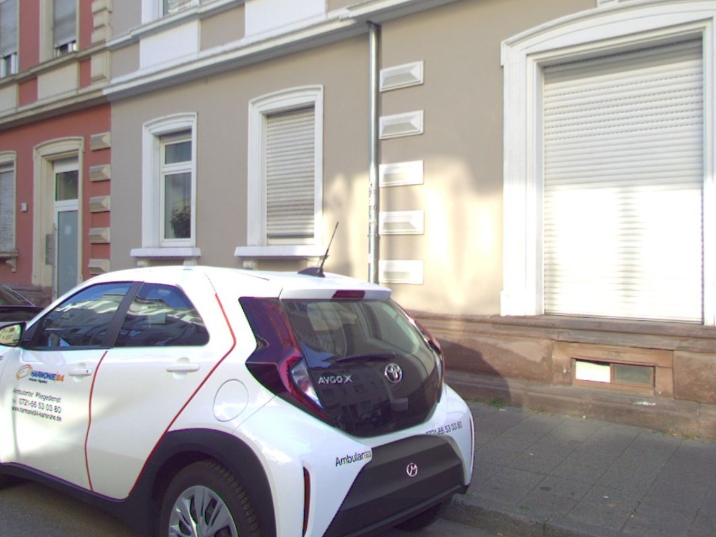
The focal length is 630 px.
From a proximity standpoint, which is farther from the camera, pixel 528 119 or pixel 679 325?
pixel 528 119

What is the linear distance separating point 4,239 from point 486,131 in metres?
11.1

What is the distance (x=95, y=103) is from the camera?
10.6 metres

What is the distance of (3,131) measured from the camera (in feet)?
41.6

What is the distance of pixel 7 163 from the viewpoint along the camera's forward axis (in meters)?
12.7

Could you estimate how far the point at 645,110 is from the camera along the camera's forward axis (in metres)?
5.91

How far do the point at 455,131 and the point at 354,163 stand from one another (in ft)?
4.76

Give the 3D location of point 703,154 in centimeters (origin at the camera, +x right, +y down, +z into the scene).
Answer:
(298, -97, 571)

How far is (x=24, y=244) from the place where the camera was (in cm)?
1220

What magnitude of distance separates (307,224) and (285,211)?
1.35 ft

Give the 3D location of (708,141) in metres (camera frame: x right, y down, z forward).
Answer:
(3.00, -1.07, 5.67)

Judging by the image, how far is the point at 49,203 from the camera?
11962mm

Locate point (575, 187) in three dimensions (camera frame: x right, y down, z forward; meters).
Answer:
(2.08, -0.77, 6.28)

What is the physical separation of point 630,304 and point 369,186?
307 cm

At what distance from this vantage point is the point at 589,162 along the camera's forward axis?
621 centimetres

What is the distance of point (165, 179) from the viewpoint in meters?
10.1

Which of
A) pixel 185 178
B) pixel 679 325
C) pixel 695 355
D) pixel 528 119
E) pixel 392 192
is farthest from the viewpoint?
pixel 185 178

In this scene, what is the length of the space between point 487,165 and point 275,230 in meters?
3.27

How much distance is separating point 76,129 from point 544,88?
8381mm

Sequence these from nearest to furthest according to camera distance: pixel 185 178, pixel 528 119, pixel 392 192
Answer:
pixel 528 119 → pixel 392 192 → pixel 185 178

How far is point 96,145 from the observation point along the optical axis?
10.6m

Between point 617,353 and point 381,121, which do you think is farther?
point 381,121

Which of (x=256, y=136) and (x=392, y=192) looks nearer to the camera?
(x=392, y=192)
